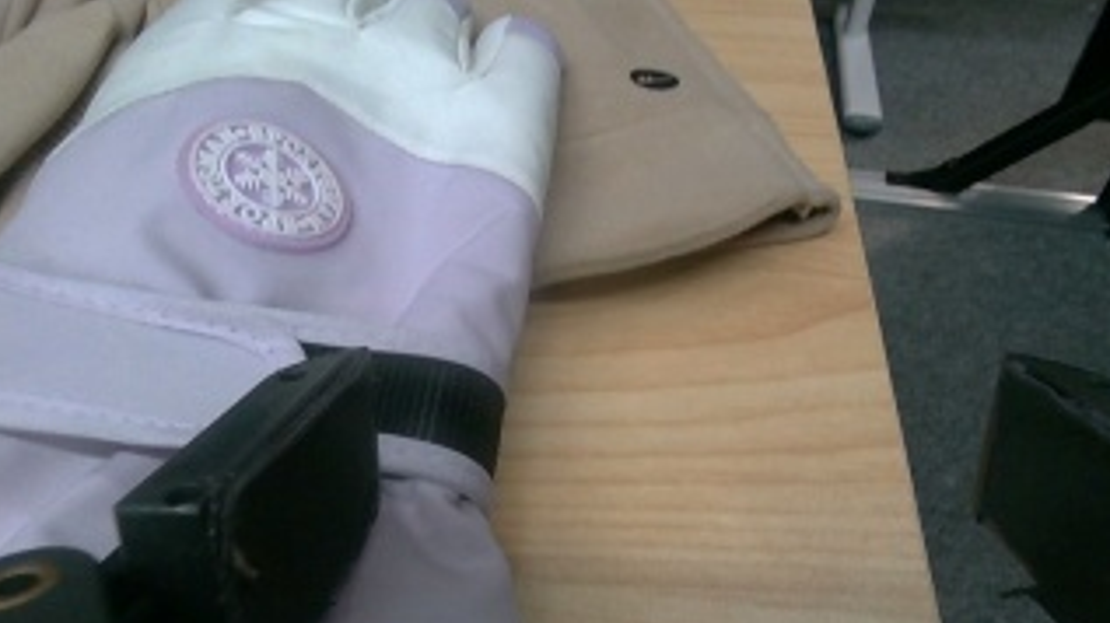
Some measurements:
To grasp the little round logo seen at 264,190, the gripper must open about 1.0 in.
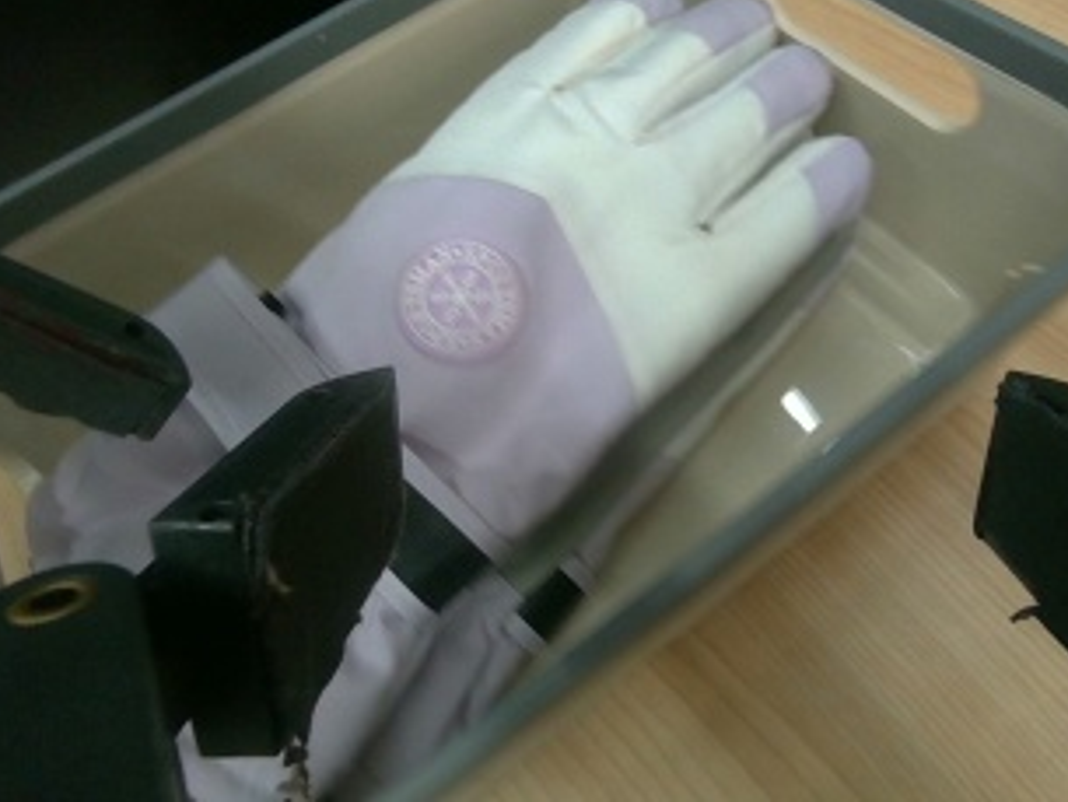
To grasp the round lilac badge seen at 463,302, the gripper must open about 1.1 in.
